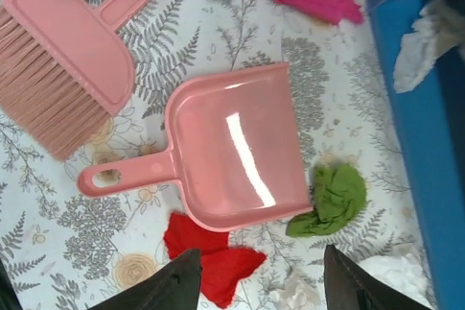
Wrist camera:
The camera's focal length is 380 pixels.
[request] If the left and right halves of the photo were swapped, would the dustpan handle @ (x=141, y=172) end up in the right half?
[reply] yes
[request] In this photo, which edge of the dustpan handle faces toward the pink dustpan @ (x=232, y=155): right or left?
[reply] right
